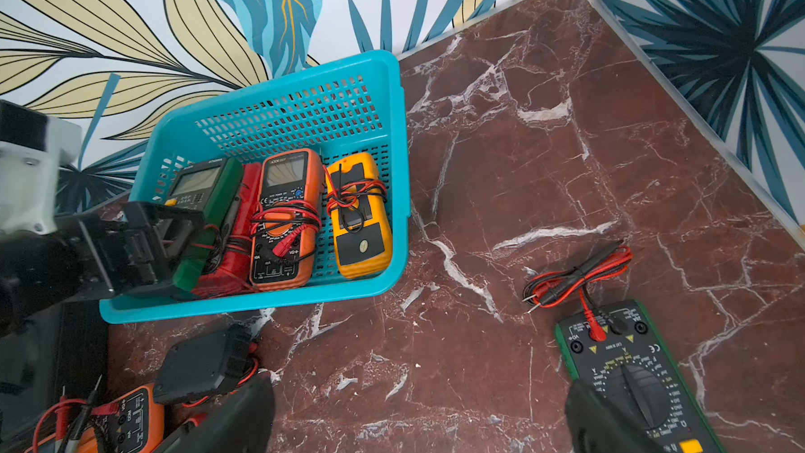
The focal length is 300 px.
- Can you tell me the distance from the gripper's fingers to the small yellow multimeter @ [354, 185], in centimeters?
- It measures 29.8 cm.
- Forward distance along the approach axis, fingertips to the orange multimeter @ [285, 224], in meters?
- Approximately 0.266 m.
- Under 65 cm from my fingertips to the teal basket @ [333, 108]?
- yep
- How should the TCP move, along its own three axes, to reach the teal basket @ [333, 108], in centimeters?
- Measured from the fingertips in the gripper frame, the teal basket @ [333, 108] lies 11.3 cm to the left, 3.3 cm up and 36.5 cm forward.
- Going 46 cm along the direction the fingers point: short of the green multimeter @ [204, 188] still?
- nope
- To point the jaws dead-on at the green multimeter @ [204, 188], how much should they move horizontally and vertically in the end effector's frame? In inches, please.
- To center the green multimeter @ [204, 188] on the tool axis, the gripper moves 10.2 in to the left and 1.7 in down.
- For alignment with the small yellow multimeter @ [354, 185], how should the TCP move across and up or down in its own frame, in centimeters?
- Move 7.6 cm to the left and 4.0 cm down.
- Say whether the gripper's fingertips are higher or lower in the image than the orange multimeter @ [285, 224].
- The gripper's fingertips are lower in the image.
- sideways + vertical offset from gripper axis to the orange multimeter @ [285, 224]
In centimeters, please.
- The sideways and vertical offset from the gripper's axis to the orange multimeter @ [285, 224] is 16.0 cm to the left and 8.0 cm down.
